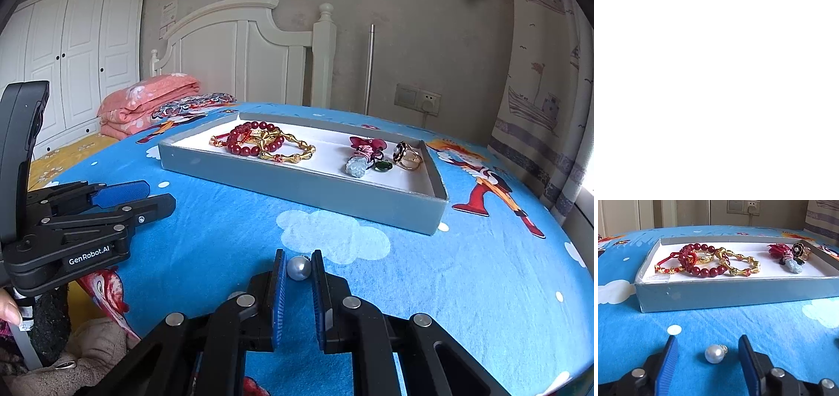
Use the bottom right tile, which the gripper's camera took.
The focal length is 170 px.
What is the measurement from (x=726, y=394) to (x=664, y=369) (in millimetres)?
44

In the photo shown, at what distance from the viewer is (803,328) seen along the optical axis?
14.9 cm

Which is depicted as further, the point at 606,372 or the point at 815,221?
the point at 815,221

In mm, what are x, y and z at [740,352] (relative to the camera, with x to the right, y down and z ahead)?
(15, 37, 113)

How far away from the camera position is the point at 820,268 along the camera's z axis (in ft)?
0.88

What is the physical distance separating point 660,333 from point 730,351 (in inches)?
2.38

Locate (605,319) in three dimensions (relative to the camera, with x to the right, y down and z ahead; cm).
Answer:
(-11.3, 2.2, 14.7)

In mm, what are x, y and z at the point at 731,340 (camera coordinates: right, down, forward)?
(11, 34, 136)

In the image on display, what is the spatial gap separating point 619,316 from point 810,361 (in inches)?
6.98

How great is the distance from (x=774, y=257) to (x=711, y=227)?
0.29 m

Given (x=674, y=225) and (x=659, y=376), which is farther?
(x=674, y=225)

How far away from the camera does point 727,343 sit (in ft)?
0.44

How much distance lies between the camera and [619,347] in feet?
0.40

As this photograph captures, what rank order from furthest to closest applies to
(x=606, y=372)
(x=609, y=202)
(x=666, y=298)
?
(x=609, y=202)
(x=666, y=298)
(x=606, y=372)

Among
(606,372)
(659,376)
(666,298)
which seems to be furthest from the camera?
(666,298)

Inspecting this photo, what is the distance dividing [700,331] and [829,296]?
6.70 inches

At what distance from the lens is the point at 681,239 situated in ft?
0.94

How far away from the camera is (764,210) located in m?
0.81

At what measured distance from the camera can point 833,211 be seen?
512 mm

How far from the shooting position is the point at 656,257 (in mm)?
243

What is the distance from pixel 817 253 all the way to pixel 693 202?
713 millimetres

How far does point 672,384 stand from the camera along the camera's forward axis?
0.328 feet
